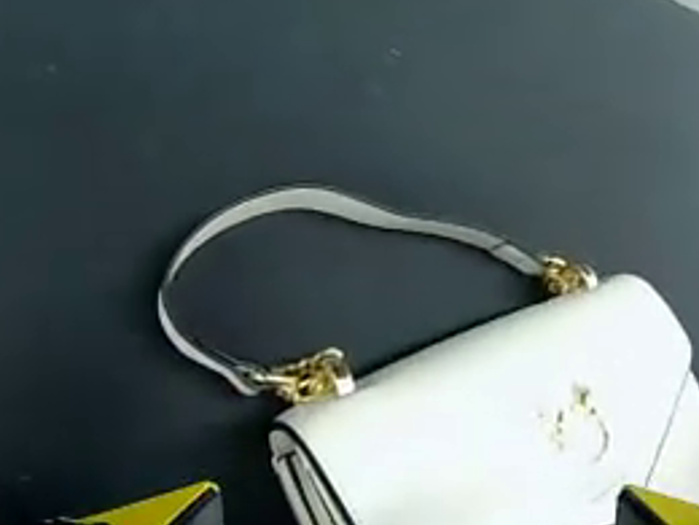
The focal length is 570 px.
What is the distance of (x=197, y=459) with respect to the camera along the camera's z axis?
0.654ft

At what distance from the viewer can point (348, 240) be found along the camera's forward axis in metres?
0.259

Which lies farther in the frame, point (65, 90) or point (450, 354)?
point (65, 90)

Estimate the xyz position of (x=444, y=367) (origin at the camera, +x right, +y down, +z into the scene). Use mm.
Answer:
(34, 37, 198)

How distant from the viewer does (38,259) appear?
0.202m

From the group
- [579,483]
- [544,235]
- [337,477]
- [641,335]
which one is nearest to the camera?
[337,477]

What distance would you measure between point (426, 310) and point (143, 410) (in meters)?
0.133

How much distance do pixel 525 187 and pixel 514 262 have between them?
0.056 meters

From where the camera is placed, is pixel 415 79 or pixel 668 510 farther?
pixel 415 79

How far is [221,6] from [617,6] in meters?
0.398

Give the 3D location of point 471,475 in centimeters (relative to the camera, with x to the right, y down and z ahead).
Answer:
(4.0, 7.1, 17.7)

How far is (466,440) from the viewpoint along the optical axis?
18.4 cm

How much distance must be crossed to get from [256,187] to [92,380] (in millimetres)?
109

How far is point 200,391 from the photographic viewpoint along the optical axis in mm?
209

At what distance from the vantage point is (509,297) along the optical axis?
28.3 centimetres

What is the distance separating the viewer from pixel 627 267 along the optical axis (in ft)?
1.088

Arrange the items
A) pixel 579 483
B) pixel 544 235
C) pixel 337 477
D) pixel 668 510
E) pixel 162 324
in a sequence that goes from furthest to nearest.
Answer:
pixel 544 235 > pixel 162 324 > pixel 579 483 > pixel 337 477 > pixel 668 510

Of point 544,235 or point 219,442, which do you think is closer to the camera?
point 219,442

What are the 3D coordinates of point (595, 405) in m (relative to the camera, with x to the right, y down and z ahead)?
(0.099, 0.057, 0.209)

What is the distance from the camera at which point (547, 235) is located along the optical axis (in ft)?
1.023

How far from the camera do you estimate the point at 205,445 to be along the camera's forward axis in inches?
7.97

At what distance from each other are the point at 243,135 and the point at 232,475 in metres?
0.149

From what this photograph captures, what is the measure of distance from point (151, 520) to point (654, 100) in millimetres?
493
